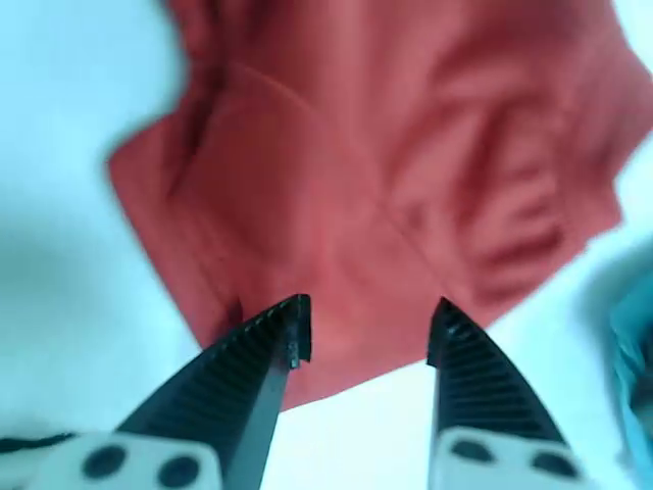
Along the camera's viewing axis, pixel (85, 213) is 160 mm out.
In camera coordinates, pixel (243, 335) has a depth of 111 mm.
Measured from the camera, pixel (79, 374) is 169 mm away.
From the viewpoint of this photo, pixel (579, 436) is 219 mm away.
